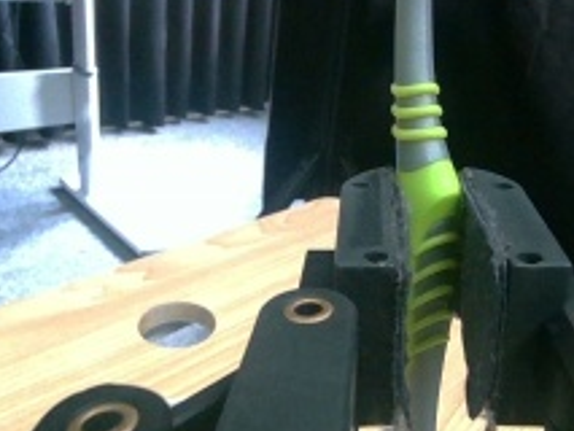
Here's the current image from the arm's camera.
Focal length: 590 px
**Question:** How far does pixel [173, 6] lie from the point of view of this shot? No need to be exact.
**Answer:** around 7 feet

